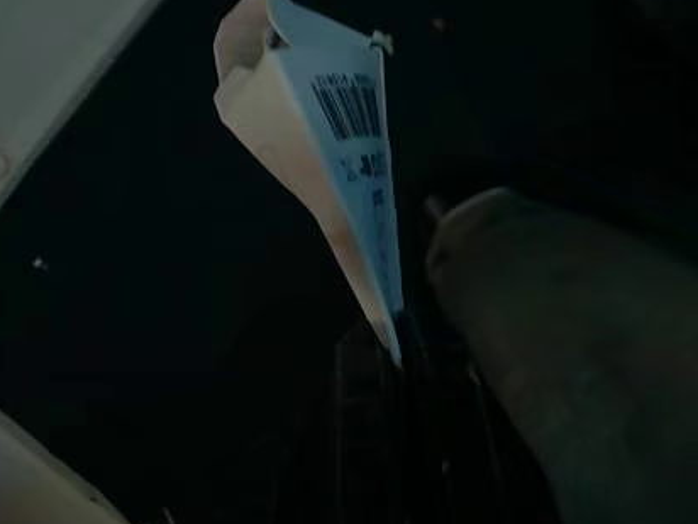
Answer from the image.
Checking the surface at 155,514 against the surface at 94,109, the one with less depth is the surface at 94,109.
The surface at 260,117 has a depth from the camera of 10 centimetres.
The surface at 382,401 is at a depth of 8 centimetres.
As the crow flies, the surface at 94,109 to the surface at 260,117 is 63 centimetres.
The distance from the surface at 155,514 to the surface at 382,401 is 82 centimetres.
In this photo, of the surface at 346,356 and the surface at 2,155, the one closer to the camera is the surface at 346,356.
Looking through the camera, the surface at 78,455 is about 79 centimetres away.
The surface at 346,356 lies at a distance from the surface at 78,455 of about 79 centimetres.
